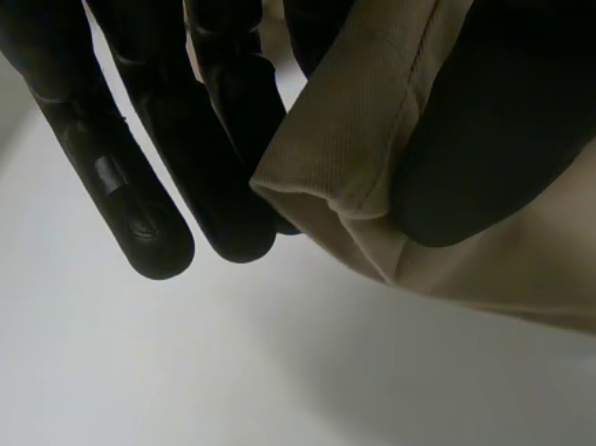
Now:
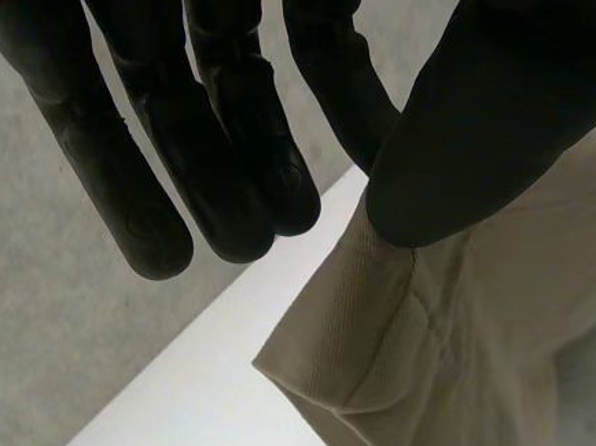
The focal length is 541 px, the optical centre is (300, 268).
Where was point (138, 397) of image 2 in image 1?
out of view
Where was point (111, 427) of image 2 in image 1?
out of view
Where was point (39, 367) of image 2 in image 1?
out of view
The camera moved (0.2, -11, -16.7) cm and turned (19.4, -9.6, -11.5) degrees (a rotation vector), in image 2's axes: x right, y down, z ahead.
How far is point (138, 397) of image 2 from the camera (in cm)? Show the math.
Same point in image 1: out of view, so can't triangulate
Depth by eye ≈ 82.9 cm
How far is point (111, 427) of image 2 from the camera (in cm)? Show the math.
Same point in image 1: out of view, so can't triangulate
Depth by eye ≈ 80.4 cm
